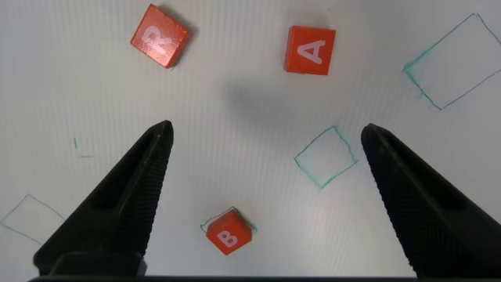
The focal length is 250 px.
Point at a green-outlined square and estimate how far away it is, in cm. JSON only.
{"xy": [338, 142], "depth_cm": 20.7}
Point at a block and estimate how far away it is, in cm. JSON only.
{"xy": [310, 44], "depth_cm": 16.6}
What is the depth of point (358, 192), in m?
0.223
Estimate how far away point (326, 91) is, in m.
0.193
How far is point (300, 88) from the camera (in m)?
0.193
